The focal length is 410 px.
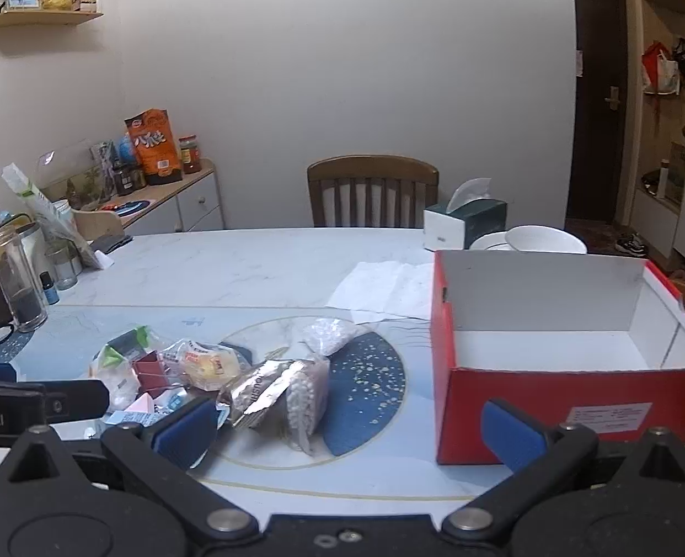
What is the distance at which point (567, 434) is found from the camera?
0.262ft

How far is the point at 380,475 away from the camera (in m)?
0.315

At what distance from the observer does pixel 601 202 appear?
2.742 metres

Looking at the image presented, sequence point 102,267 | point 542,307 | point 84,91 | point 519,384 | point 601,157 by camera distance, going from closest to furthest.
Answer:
point 519,384 → point 542,307 → point 102,267 → point 84,91 → point 601,157

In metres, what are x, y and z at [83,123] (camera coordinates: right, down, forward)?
(-0.859, -0.526, 1.098)

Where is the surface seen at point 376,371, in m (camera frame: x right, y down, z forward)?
(0.037, 0.100, 0.438)

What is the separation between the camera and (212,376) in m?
0.382

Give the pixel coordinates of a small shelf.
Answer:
(43,17)

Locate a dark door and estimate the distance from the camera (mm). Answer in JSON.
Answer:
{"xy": [595, 93], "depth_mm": 2387}

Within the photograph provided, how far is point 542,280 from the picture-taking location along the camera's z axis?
443 millimetres

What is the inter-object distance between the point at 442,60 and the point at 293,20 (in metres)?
0.508

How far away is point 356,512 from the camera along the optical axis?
0.283 metres

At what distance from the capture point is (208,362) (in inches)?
15.21

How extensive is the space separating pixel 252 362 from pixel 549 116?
127.3 centimetres

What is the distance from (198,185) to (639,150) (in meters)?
2.953

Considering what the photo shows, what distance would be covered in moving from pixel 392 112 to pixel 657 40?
246.1 centimetres

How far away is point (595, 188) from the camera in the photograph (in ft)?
8.844

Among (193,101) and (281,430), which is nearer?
(281,430)

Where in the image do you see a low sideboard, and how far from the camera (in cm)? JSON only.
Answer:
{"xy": [183, 203], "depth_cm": 123.2}
